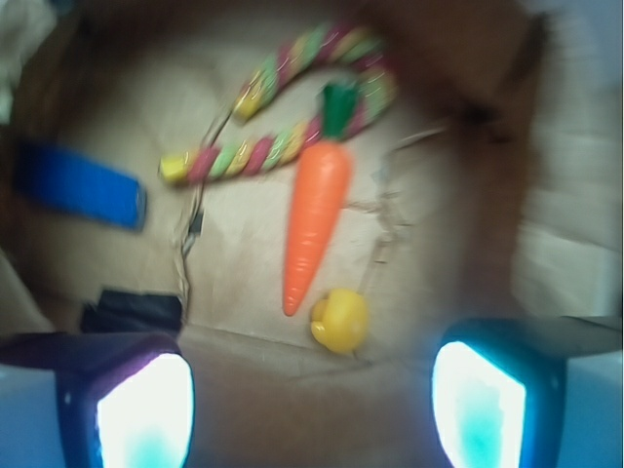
[INFO] depth at pixel (232, 183) (centimetres): 18
[INFO] depth at pixel (170, 302) (centimetres): 17
[INFO] depth to pixel (331, 267) (centimetres): 18
[INFO] further back: pixel (259, 97) or pixel (599, 155): pixel (259, 97)
[INFO] pixel (53, 71) camera depth (centimetres): 17
[INFO] estimated depth of pixel (360, 56) (centimetres): 18
